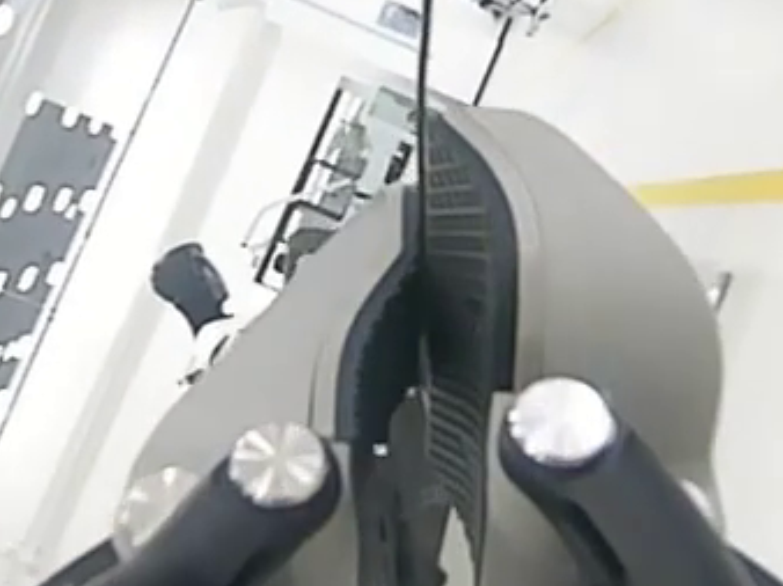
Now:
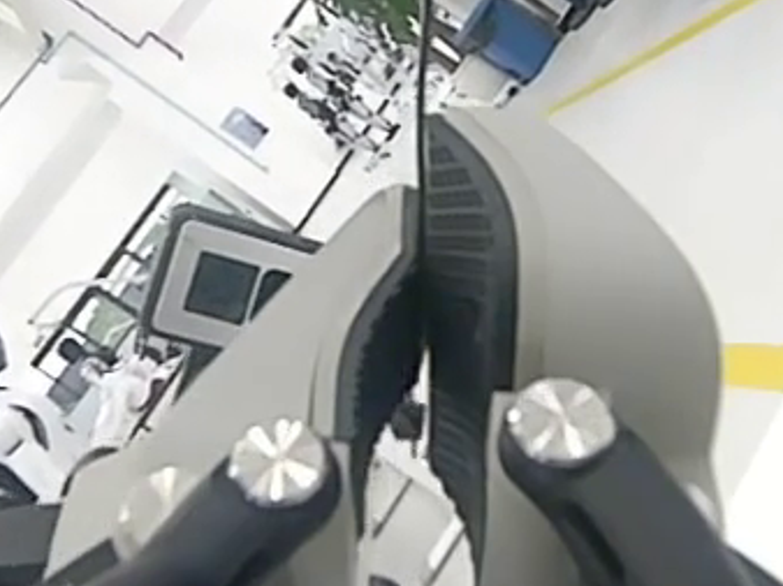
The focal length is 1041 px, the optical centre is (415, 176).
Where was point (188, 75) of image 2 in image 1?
out of view
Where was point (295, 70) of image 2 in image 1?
out of view
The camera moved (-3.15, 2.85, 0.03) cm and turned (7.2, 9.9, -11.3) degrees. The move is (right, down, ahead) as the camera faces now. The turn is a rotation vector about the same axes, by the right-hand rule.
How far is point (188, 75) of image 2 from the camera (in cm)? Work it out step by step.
In image 1: out of view, so can't triangulate
Depth ≈ 712.8 cm
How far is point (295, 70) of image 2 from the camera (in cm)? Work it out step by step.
In image 1: out of view, so can't triangulate
Depth ≈ 694.4 cm
